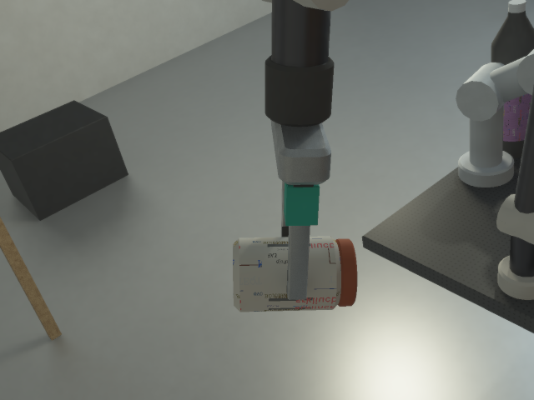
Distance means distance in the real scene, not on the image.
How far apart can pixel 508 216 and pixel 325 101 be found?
1.656 feet

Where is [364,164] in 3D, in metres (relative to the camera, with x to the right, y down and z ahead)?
(0.439, -0.160, 2.708)

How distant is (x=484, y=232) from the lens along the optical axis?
3.494 ft

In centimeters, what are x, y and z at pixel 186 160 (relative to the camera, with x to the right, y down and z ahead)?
(-41.2, -20.3, 307.0)

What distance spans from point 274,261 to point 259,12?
4671 mm

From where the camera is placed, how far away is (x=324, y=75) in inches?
18.22

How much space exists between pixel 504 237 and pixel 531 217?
0.208 meters

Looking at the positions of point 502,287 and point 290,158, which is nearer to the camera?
point 290,158

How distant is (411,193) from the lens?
8.032 ft

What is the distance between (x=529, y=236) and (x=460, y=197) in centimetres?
31.9

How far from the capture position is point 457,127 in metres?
2.825

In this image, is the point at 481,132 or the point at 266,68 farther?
the point at 481,132

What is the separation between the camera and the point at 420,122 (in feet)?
9.653

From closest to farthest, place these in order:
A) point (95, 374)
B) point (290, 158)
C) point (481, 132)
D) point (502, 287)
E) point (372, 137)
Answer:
point (290, 158) < point (502, 287) < point (481, 132) < point (95, 374) < point (372, 137)

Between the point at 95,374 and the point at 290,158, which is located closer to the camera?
the point at 290,158

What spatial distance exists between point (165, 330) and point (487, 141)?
131.4 centimetres

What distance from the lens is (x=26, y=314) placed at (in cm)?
226.4

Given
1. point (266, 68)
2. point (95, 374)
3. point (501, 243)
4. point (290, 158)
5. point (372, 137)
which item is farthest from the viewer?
point (372, 137)

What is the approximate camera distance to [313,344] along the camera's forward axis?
187.0 centimetres

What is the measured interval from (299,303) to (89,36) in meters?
3.845

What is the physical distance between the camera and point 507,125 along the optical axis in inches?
47.51

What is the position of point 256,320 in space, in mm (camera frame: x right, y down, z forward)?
(-35, 403, 2006)

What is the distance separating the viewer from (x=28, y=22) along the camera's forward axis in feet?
12.177
